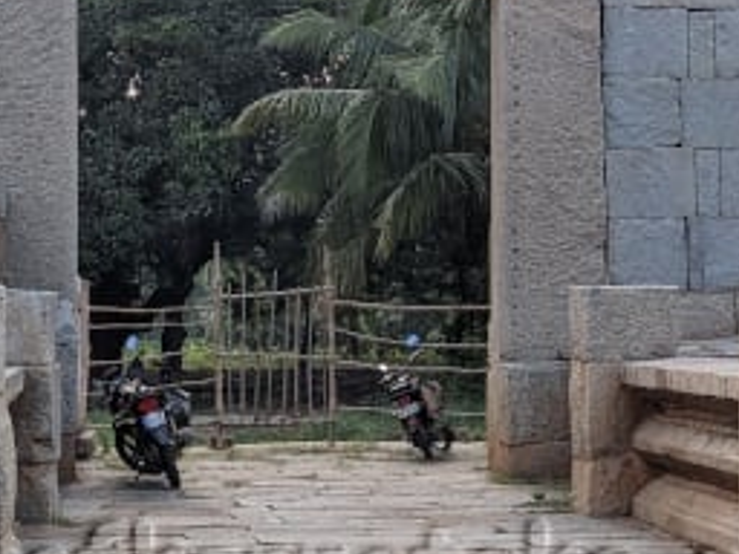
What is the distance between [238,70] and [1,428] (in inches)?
820

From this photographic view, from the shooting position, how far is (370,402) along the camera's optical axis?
77.2 feet

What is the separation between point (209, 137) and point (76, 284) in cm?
1482

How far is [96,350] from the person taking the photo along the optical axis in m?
26.1

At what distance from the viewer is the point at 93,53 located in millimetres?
27262

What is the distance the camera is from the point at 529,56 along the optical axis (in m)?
11.7

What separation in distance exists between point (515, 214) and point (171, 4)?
664 inches

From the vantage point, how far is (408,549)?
842cm

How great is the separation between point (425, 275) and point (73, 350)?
1276 centimetres

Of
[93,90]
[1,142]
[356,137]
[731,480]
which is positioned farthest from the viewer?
[93,90]

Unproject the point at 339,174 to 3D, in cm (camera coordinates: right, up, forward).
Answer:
(-38, 129, 2226)

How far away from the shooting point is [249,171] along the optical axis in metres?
27.4

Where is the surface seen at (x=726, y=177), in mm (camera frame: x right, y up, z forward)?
(2398, 673, 12005)

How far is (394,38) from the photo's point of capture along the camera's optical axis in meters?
22.4

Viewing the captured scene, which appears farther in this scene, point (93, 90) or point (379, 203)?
point (93, 90)

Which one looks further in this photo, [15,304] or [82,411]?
[82,411]

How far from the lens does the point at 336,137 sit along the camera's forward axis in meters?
21.8

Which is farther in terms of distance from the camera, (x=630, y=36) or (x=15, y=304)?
(x=630, y=36)

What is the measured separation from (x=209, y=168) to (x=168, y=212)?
879mm

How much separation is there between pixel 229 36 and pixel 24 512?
1925 cm

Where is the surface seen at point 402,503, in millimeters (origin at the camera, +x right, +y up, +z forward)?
(189, -1305, 10249)

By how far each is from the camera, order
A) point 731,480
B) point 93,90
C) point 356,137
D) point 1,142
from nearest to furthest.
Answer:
point 731,480
point 1,142
point 356,137
point 93,90

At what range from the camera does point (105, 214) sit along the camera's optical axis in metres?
25.6
